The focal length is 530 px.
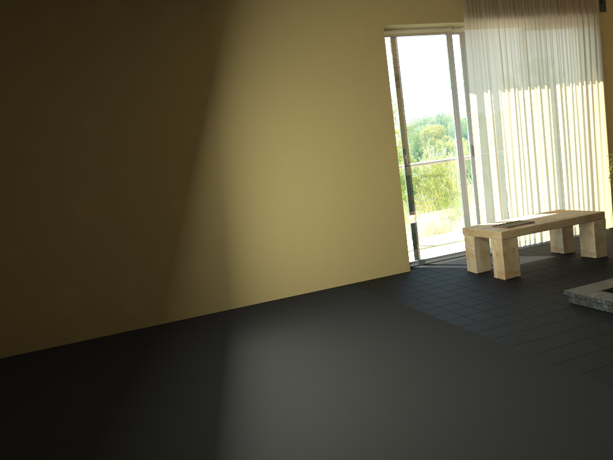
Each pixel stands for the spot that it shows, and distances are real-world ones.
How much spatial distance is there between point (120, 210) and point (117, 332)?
0.98 metres

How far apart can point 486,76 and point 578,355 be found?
3327 millimetres

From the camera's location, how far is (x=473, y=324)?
11.0ft

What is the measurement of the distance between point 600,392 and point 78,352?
3338mm

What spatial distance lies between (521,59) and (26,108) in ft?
14.9

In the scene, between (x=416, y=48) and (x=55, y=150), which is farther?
(x=416, y=48)

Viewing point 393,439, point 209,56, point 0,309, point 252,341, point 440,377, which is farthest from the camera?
point 209,56

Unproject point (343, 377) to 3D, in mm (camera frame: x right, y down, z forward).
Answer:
(195, 821, 2812)

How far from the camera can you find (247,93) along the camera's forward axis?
14.7 feet

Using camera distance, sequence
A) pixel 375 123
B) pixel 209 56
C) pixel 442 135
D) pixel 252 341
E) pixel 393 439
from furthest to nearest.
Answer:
1. pixel 442 135
2. pixel 375 123
3. pixel 209 56
4. pixel 252 341
5. pixel 393 439

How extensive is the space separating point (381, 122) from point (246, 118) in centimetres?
128

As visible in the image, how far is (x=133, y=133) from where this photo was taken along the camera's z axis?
4.20 meters

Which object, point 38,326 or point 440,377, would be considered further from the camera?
point 38,326

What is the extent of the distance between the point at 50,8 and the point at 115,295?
2.23 meters

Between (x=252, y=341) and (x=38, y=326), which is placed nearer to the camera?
(x=252, y=341)

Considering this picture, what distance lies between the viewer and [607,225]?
5890mm

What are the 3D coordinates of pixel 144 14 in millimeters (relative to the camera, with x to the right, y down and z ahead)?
(-1276, -1636, 4182)

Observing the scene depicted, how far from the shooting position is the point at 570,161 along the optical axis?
567cm

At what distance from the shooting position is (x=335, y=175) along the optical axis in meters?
4.80

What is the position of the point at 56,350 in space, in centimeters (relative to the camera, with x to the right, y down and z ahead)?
(-189, 97, 400)

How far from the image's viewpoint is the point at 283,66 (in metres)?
4.58

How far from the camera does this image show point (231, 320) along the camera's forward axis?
4.19 m

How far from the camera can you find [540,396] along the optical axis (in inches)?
91.7
